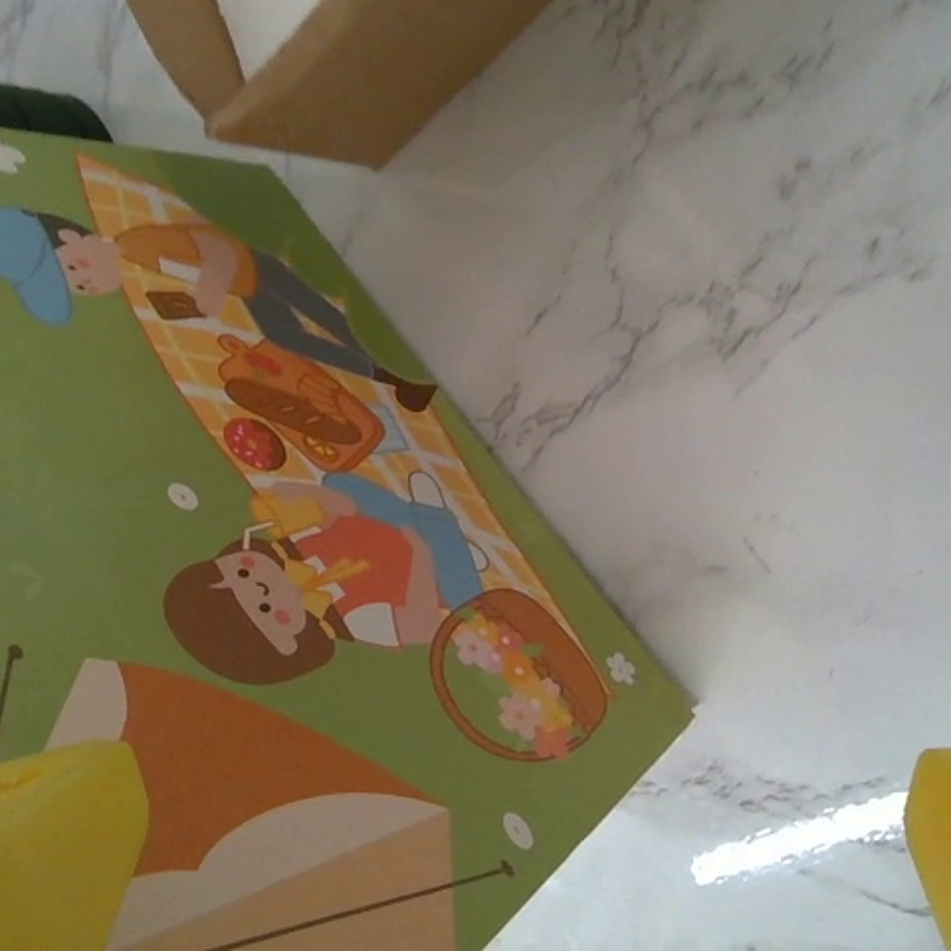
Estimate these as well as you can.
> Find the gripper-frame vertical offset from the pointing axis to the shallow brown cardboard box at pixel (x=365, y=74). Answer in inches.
It's 3.2in up.
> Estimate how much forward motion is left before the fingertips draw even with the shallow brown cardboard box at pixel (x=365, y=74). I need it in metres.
0.128m more.
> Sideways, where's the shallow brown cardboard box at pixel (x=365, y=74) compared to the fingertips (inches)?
1.5in to the left, roughly.
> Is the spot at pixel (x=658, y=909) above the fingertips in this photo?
No.
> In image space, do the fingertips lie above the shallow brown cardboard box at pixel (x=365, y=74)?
No.
